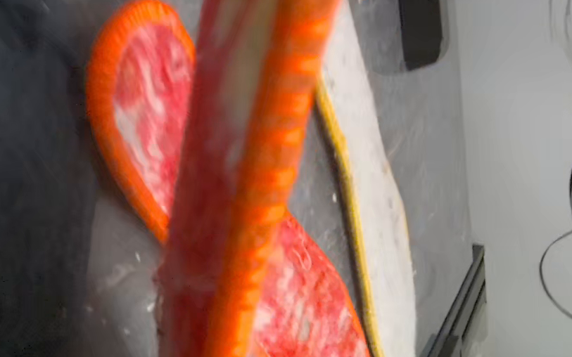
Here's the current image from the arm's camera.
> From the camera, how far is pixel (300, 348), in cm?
Approximately 18.8 cm
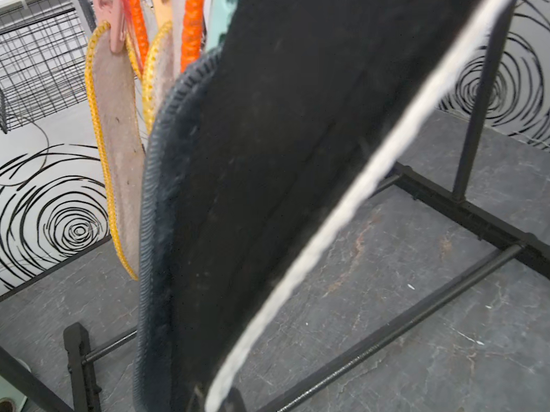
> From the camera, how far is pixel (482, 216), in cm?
Approximately 53.7 cm
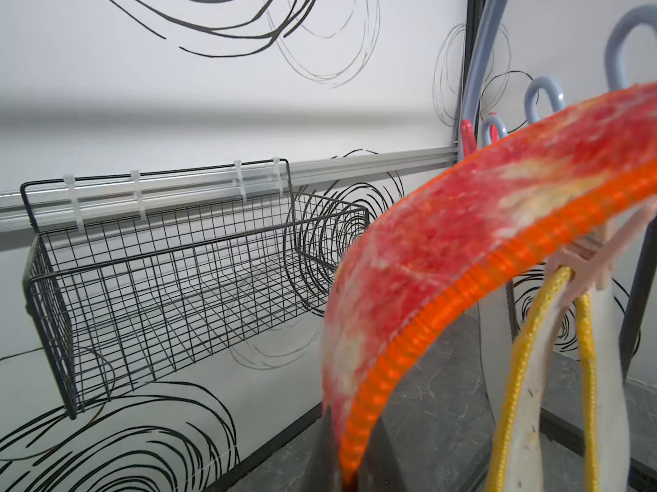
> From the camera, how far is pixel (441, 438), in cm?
Approximately 46.5 cm
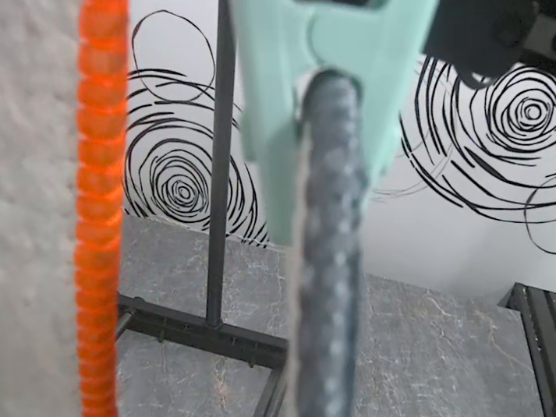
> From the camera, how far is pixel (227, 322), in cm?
Approximately 61.6 cm
